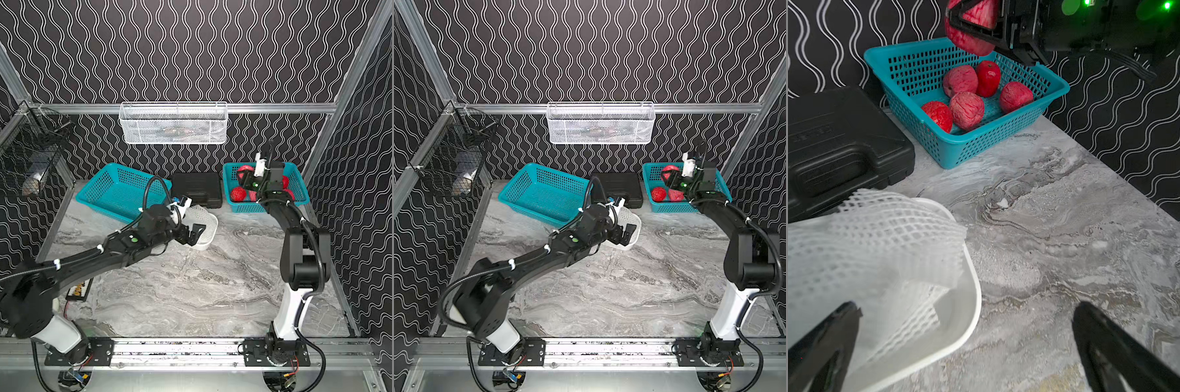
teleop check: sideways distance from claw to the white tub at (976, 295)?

Right: 0.8 centimetres.

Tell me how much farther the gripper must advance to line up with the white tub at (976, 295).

10.1 centimetres.

